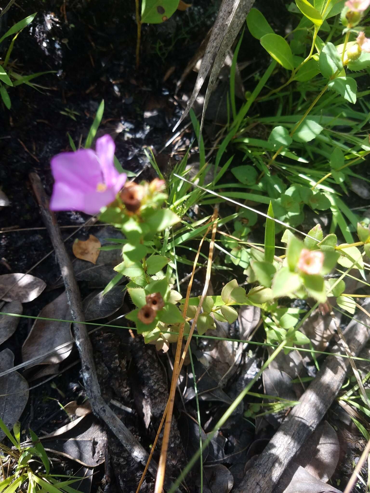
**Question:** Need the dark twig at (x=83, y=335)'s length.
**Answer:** Roughly 7.2 in.

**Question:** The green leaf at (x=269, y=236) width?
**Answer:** Roughly 0.2 in.

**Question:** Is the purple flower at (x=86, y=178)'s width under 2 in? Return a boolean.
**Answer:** True

